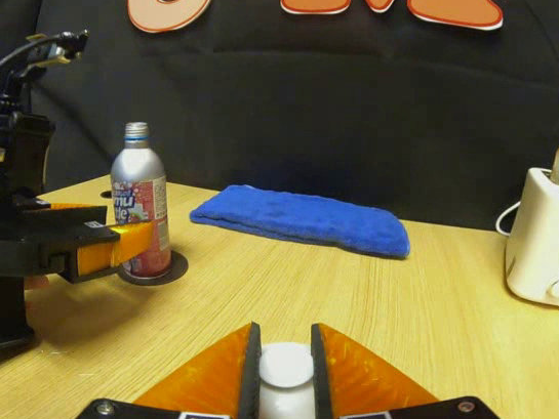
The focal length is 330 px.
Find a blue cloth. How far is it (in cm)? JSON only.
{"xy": [281, 215], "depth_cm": 55.7}
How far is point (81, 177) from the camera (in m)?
0.83
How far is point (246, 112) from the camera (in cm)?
63.5
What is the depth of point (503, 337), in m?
0.26
